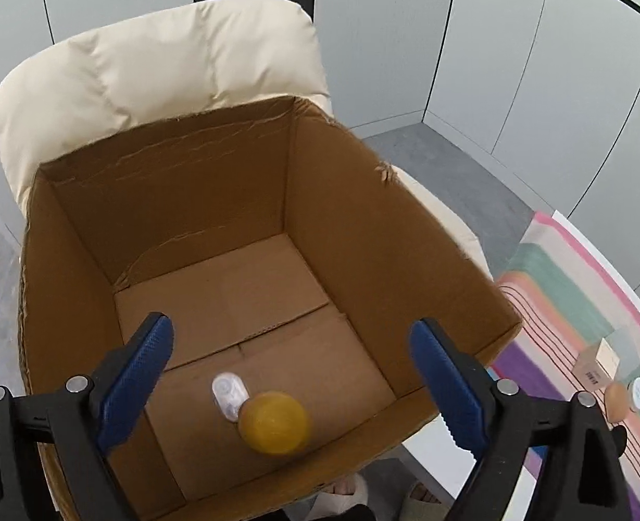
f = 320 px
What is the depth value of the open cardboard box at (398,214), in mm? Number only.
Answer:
244
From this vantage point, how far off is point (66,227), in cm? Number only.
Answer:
24.2
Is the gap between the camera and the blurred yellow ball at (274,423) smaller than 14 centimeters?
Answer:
No.
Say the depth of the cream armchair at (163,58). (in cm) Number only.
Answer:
33.9
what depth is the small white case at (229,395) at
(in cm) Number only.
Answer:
30.6
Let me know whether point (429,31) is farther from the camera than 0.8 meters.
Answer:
Yes.
